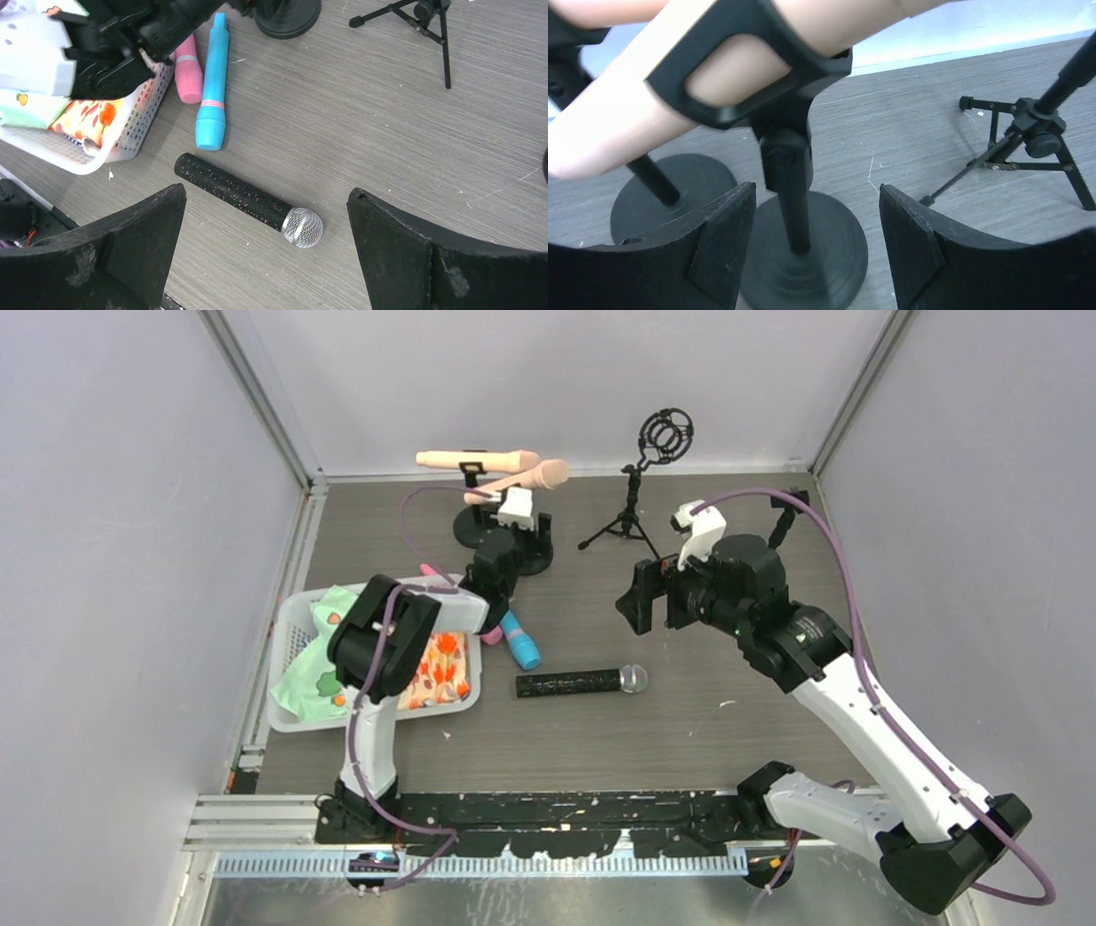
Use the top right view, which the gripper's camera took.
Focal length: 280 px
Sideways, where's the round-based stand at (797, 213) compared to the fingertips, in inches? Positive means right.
-0.5
